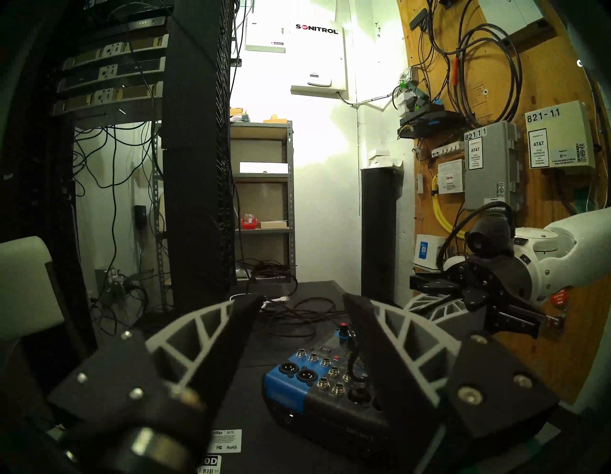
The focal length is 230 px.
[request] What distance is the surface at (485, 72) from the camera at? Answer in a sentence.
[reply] In this image, the depth of the surface at (485, 72) is roughly 0.92 metres.
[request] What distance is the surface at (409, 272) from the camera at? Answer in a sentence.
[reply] In this image, the depth of the surface at (409, 272) is roughly 1.72 metres.
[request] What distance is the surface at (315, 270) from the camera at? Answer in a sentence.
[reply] In this image, the depth of the surface at (315, 270) is roughly 2.02 metres.
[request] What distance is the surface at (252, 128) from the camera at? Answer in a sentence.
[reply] In this image, the depth of the surface at (252, 128) is roughly 1.56 metres.
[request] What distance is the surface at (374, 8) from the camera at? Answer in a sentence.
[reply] In this image, the depth of the surface at (374, 8) is roughly 1.81 metres.
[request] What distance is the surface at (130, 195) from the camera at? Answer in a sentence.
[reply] In this image, the depth of the surface at (130, 195) is roughly 1.57 metres.
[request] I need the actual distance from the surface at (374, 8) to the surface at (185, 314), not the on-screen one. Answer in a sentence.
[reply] The distance of the surface at (374, 8) from the surface at (185, 314) is about 2.84 metres.
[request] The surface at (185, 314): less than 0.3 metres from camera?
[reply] no
